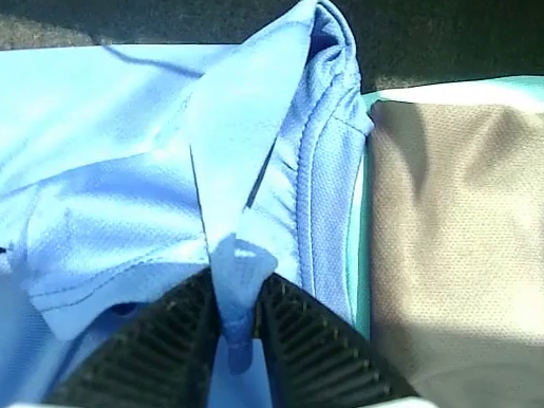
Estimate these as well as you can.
Tell me the distance from the viewpoint to the spot at 344,168.
0.166 m

From where the camera stands, is the spot at 323,229 or the spot at 417,19 closer?
the spot at 323,229

Which is further into the scene, the spot at 521,381 or the spot at 193,7?
the spot at 193,7

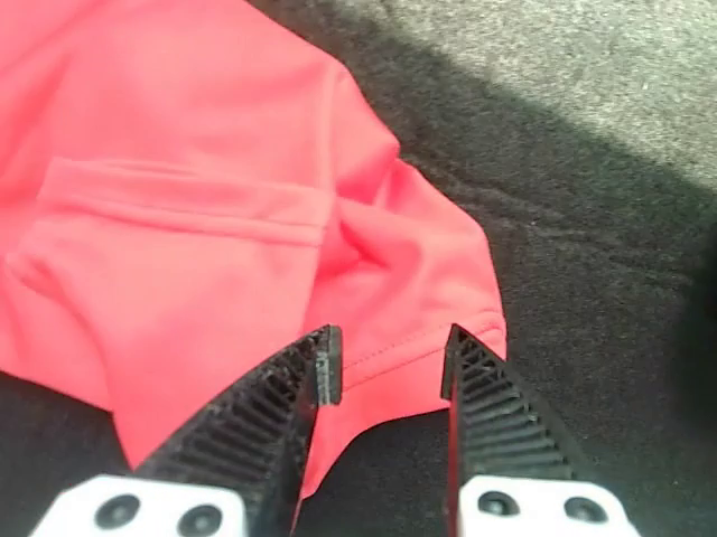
Tell me the distance from the viewpoint to the spot at 437,91.
0.197 m

From where the camera stands, is the spot at 128,162 or the spot at 524,293 closer?
the spot at 128,162

Which is further into the scene, the spot at 199,517 or the spot at 562,352?
the spot at 562,352

